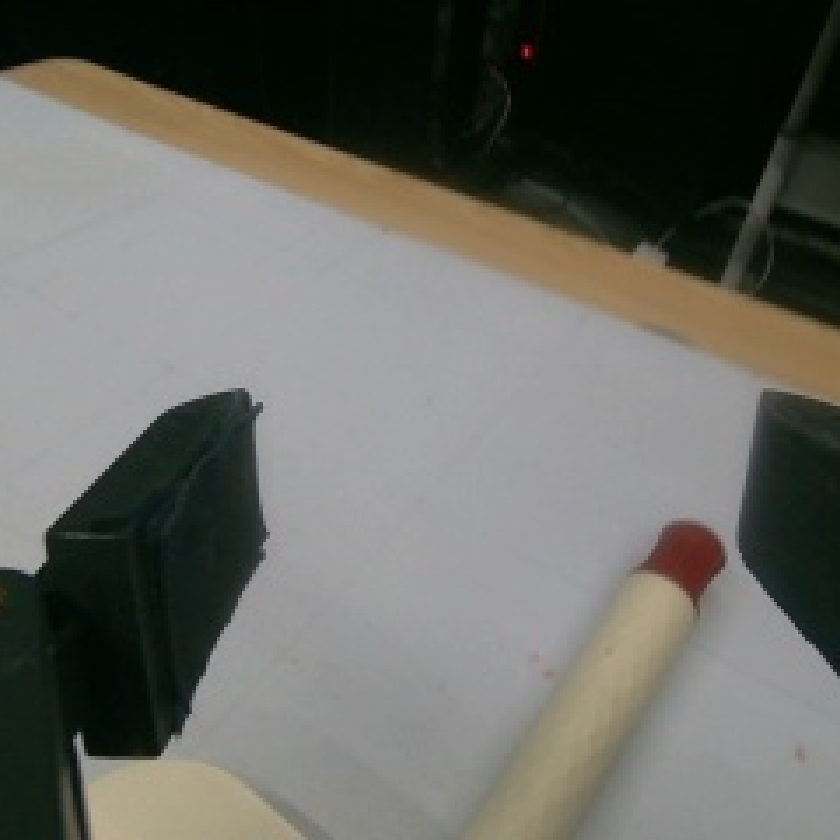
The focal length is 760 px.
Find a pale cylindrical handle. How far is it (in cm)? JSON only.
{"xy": [540, 796], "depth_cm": 17.7}
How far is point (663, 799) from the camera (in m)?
0.194
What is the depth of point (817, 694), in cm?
22.1
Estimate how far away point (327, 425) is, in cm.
28.9
